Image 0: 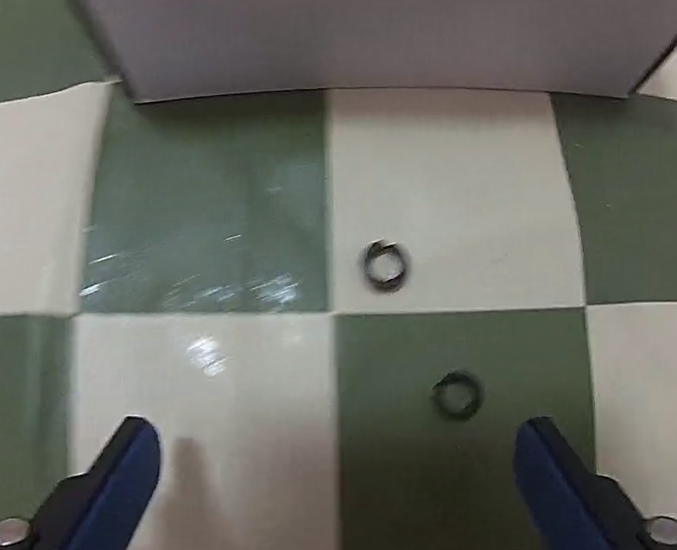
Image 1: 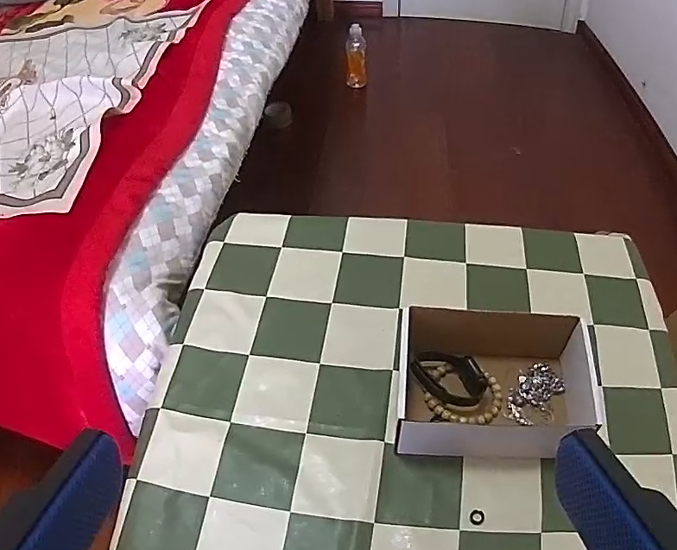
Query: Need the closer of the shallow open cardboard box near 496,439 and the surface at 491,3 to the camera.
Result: The shallow open cardboard box near 496,439
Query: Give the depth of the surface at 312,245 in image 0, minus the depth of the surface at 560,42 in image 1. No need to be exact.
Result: -2009mm
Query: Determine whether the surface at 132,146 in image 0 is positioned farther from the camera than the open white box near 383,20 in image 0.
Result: Yes
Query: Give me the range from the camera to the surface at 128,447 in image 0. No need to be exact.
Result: 98mm
